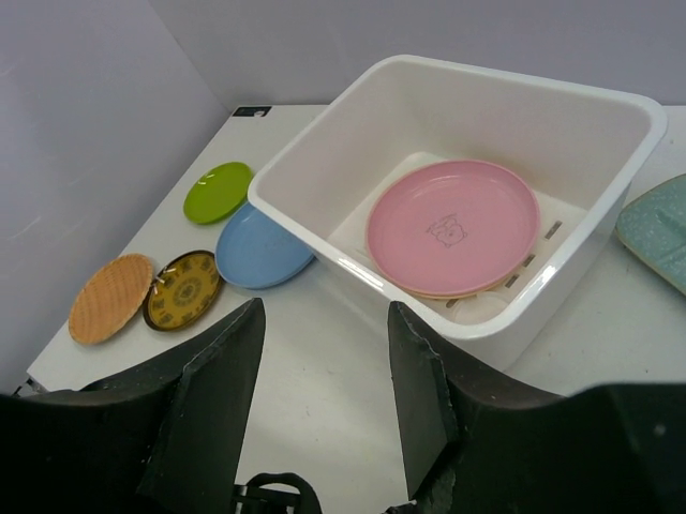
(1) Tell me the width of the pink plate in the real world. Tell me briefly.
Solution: It measures about 197 millimetres.
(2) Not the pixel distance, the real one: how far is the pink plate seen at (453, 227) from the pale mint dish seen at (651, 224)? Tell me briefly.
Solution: Around 208 millimetres, point to point.
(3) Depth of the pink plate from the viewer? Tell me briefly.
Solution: 506 millimetres.
